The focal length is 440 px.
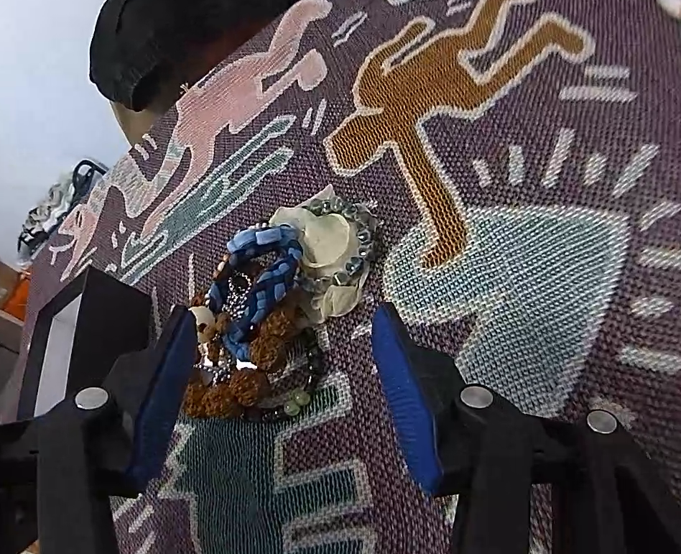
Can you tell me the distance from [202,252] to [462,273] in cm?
20.4

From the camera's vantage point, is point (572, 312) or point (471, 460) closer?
point (471, 460)

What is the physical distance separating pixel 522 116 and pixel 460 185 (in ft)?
0.165

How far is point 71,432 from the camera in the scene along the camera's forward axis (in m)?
0.066

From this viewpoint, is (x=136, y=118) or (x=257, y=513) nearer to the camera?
(x=257, y=513)

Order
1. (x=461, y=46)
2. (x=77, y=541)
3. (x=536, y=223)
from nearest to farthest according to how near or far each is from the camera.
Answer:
(x=77, y=541), (x=536, y=223), (x=461, y=46)

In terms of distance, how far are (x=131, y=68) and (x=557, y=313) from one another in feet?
2.043

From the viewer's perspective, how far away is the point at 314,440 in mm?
199

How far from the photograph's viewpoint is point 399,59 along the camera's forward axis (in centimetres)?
27.6

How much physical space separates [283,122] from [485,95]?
17.0 centimetres

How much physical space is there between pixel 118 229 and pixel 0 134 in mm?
1763

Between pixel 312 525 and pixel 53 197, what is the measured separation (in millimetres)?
1997

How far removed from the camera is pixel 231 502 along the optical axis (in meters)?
0.208

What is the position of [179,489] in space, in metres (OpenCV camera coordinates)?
(-0.090, 0.131, 0.231)

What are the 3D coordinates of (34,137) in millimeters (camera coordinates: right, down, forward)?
(-1378, -590, 1576)

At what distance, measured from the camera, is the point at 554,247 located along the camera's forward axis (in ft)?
0.555

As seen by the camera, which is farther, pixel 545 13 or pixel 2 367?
pixel 2 367

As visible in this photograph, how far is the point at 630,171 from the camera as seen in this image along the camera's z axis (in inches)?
6.21

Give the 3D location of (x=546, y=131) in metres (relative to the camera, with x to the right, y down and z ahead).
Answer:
(0.103, -0.066, 0.191)

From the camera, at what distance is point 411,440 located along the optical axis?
0.085 metres

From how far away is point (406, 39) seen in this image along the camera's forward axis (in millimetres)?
283

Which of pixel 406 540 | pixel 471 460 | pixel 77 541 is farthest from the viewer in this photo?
pixel 406 540

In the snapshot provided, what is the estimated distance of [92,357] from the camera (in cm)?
26.3
